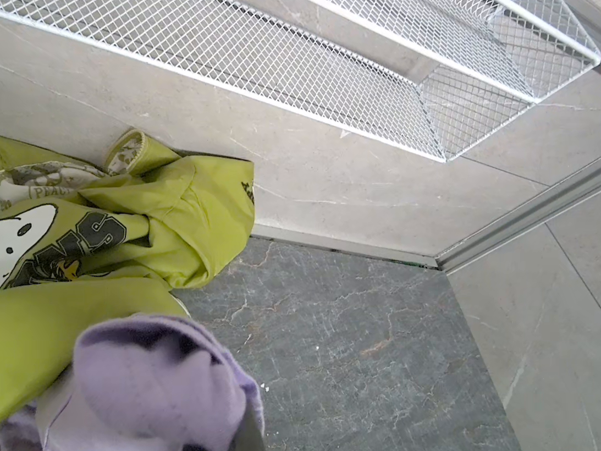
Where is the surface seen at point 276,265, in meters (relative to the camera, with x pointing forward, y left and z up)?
(0.595, 0.043, -0.059)

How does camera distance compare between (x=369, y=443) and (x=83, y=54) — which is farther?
(x=369, y=443)

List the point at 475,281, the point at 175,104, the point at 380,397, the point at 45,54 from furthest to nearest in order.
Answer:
1. the point at 475,281
2. the point at 380,397
3. the point at 175,104
4. the point at 45,54

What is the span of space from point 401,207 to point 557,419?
16.37 inches

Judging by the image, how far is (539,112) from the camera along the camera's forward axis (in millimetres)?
569

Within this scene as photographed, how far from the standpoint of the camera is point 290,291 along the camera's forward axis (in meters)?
0.586

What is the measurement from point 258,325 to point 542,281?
1.767 feet

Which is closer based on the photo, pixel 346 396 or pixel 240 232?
pixel 240 232

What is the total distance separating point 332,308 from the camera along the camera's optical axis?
620 mm

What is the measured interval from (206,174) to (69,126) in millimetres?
171

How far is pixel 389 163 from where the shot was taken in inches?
23.01

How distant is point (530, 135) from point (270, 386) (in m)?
0.494

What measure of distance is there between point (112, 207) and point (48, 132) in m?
0.137

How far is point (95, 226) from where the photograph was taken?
324 millimetres

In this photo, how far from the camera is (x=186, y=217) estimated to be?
379mm

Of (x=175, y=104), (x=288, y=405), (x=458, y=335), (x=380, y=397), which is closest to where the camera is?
(x=175, y=104)

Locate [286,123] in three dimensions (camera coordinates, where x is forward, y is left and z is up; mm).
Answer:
(474, 22, 122)

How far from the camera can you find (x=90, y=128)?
1.312ft

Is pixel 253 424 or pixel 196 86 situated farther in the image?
pixel 196 86

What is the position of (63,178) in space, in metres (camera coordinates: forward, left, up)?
(0.392, 0.283, 0.053)

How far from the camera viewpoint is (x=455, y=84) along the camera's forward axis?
418 millimetres

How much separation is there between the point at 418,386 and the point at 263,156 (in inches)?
16.51

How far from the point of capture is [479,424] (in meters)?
0.673
